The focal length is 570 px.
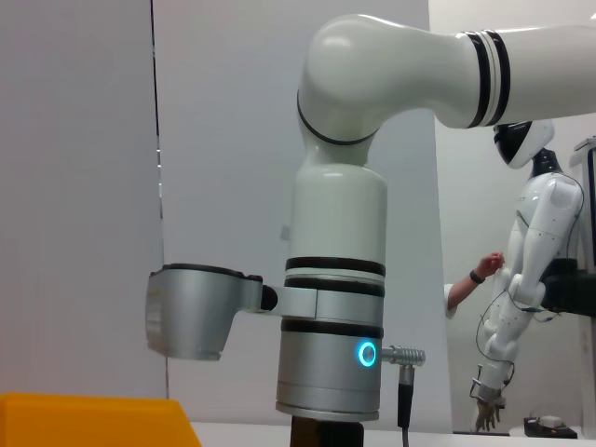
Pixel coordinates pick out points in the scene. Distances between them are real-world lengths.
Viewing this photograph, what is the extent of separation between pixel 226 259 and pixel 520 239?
145.8 centimetres

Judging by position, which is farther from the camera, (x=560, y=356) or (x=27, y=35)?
(x=560, y=356)

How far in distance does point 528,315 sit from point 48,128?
1506 millimetres

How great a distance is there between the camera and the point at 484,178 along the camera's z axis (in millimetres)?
2472

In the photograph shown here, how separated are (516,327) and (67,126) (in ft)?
4.881

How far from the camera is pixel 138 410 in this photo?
491 millimetres

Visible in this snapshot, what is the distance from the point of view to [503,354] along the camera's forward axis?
71.99 inches

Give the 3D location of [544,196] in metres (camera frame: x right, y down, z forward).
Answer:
(0.781, -0.094, 1.773)

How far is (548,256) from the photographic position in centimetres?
175.8

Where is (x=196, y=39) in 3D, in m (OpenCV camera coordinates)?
(-0.138, -0.269, 0.822)

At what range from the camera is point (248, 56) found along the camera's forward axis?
0.806 meters

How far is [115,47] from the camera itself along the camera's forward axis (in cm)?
81.4

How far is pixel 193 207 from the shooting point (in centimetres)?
82.3

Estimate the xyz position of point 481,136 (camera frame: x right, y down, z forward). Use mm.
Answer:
(821, -389, 2470)

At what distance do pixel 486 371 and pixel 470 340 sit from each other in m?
0.597

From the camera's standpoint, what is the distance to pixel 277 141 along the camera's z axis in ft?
2.612

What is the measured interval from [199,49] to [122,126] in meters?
0.156

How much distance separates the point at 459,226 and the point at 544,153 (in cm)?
63.0

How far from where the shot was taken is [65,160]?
824mm

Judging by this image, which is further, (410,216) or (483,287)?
(483,287)

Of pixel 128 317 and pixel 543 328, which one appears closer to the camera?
pixel 128 317
